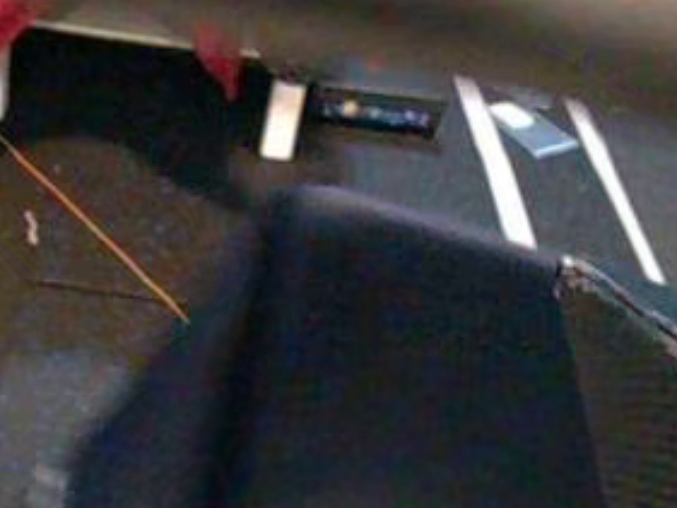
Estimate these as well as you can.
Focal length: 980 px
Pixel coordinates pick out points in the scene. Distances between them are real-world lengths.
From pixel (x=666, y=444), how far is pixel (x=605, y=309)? 1.7 cm
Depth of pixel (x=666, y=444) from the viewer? 9.4 cm
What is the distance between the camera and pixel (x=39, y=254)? 121.1 cm
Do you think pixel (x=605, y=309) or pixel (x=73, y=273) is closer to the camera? Pixel (x=605, y=309)
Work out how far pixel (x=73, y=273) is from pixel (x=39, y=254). 5.5 cm
